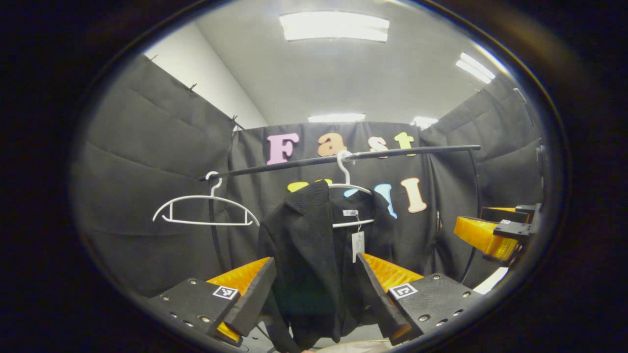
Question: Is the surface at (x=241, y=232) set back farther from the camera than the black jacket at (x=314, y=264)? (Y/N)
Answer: Y

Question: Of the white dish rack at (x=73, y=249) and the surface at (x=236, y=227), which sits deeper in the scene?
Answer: not in this picture

